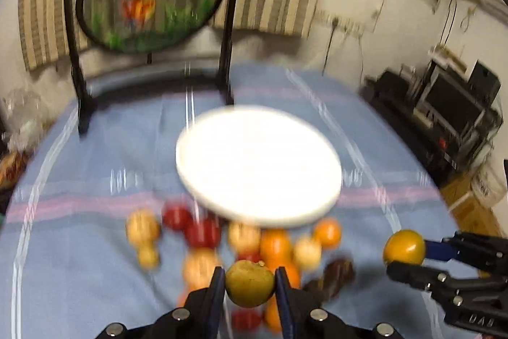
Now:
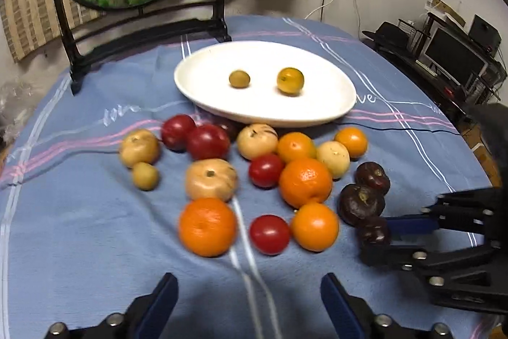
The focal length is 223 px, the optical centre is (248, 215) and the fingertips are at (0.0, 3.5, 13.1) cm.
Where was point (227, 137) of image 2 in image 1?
[218, 233]
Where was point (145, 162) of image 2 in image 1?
[148, 244]
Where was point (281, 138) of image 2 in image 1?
[264, 240]
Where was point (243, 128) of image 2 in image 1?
[233, 224]
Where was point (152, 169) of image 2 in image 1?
[154, 254]
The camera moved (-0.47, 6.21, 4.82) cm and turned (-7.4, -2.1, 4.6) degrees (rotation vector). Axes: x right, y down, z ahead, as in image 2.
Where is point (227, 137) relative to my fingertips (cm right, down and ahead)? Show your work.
In image 1: (218, 233)
Lens distortion: small
Without the rotation = (218, 233) rotated by (7.4, 2.1, -4.6) degrees = (227, 206)
Parallax in y = 206 - 137 = 69 px
Pixels from centre = 206 - 215 = -9 px
Depth = (focal length * move down - pixels from centre * move ahead) / parallax = (223 * 6.21 - (-9) * 4.82) / 69 = (1384.83 - (-43.38)) / 69 = 1428.21 / 69 = 20.7 cm
Right of the camera ≈ -2.0 cm
Down from the camera ≈ -7.6 cm
From the fingertips = (right, down, depth) - fingertips = (-2.0, -7.6, 20.7) - (0.0, 3.5, 13.1) = (-2.0, -11.1, 7.6) cm
Would the fingertips close on that exact spot? no
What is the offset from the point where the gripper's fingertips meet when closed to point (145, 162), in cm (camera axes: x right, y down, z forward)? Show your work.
In image 1: (148, 244)
Lens distortion: too large to triangulate
Depth ≈ 20.1 cm
Right of the camera ≈ -10.2 cm
Down from the camera ≈ -5.2 cm
From the fingertips = (right, down, depth) - fingertips = (-10.2, -5.2, 20.1) - (0.0, 3.5, 13.1) = (-10.2, -8.7, 7.0) cm
Would the fingertips close on that exact spot? no
